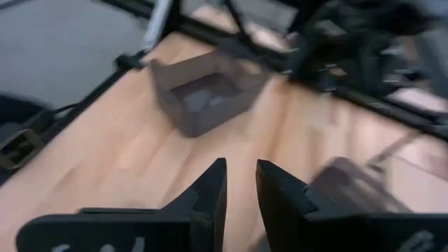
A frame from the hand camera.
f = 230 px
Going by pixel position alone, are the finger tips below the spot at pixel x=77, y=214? no
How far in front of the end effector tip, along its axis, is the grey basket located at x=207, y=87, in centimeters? about 37.5 cm
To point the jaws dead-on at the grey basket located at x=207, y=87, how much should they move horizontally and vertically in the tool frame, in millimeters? left 43 mm; down 35 mm
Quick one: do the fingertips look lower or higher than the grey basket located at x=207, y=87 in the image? lower
